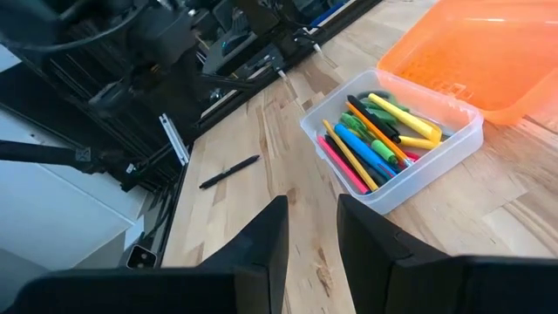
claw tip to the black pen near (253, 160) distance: 0.397 m
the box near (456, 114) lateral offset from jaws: Right: 0.153 m
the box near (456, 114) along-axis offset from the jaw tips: 0.171 m
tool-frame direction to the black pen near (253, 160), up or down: Down
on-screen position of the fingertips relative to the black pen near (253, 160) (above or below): Below
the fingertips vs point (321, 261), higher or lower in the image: Higher
